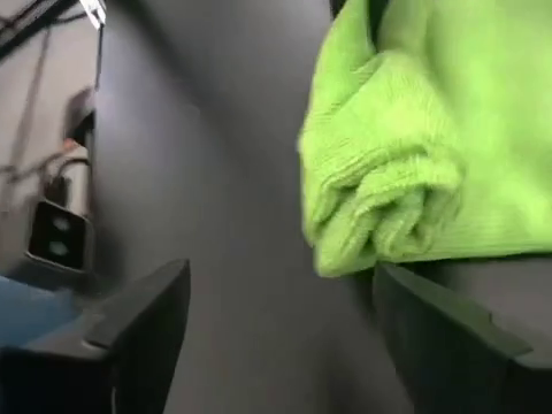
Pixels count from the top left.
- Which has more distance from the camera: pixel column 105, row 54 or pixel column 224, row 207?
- Pixel column 105, row 54 is deeper.
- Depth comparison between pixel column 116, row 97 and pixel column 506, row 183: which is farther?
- I'd go with pixel column 116, row 97.
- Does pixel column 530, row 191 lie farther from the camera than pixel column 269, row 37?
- no
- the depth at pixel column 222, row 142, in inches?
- 10 inches or so.
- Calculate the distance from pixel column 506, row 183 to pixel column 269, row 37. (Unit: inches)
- I get 8 inches.
